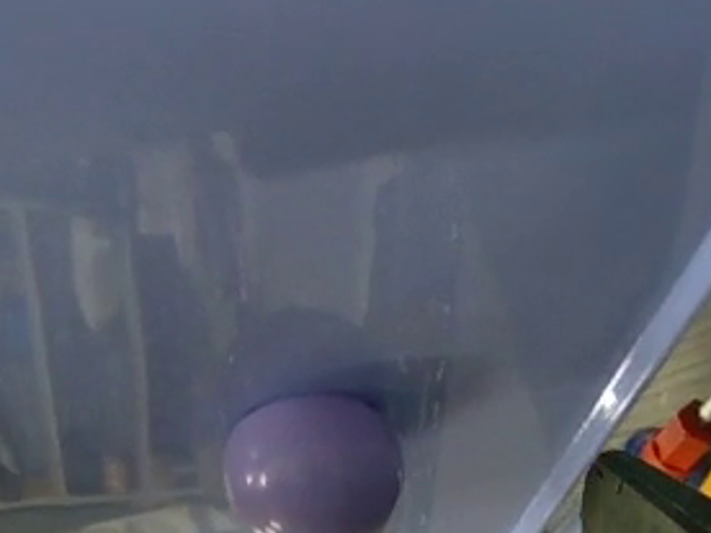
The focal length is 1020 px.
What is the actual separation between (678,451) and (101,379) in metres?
0.168

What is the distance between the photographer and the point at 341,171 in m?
0.086

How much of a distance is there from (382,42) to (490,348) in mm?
41

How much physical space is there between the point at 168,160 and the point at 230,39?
12mm

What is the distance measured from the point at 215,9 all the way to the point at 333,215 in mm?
23

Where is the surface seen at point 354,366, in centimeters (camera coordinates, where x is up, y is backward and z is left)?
(-1.1, -10.6, 0.0)

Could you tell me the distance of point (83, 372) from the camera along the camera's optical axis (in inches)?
3.92

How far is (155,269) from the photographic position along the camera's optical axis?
91 millimetres

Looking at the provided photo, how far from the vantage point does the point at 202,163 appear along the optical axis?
0.272 feet

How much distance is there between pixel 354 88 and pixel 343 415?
0.128 ft

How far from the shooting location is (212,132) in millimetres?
81

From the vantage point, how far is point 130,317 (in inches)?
3.73

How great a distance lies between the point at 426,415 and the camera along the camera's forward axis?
115 millimetres

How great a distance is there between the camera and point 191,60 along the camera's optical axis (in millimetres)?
76

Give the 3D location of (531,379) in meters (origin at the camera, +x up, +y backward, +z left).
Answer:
(-0.013, -0.113, -0.019)

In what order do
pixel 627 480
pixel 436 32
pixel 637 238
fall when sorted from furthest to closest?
pixel 627 480, pixel 637 238, pixel 436 32

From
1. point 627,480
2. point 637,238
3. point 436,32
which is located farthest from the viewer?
point 627,480

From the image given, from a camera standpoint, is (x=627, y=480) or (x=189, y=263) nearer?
(x=189, y=263)

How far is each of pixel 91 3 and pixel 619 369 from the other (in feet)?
0.233

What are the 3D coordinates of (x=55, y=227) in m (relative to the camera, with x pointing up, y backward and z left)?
(0.003, -0.085, 0.025)

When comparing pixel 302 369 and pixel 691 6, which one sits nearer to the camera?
pixel 691 6

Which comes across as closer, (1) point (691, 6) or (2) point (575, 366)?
(1) point (691, 6)

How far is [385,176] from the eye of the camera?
0.286 feet
